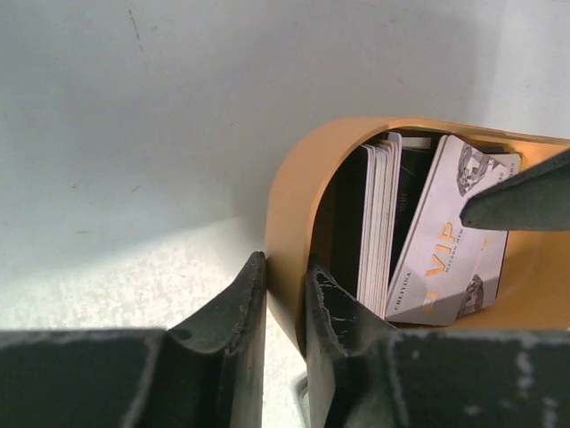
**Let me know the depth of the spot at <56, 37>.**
4.5 inches.

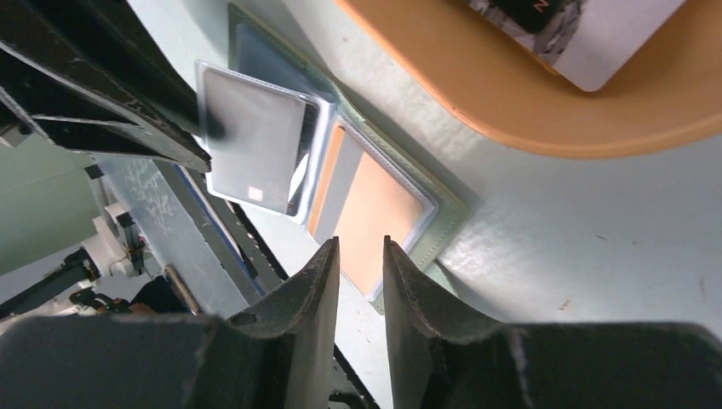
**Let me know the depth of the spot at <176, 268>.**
25.2 inches.

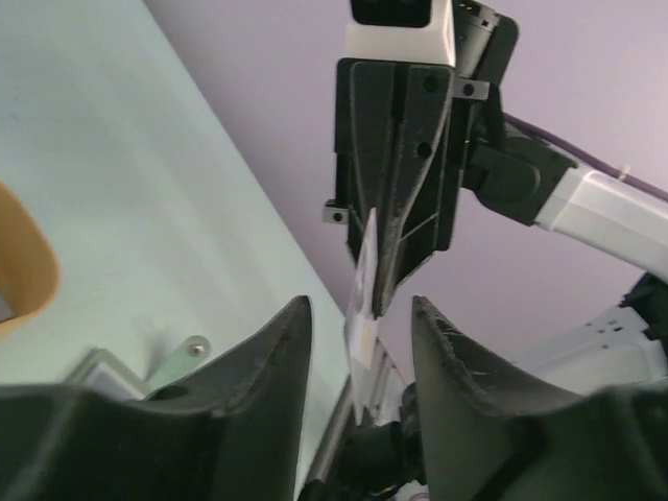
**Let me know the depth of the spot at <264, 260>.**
23.5 inches.

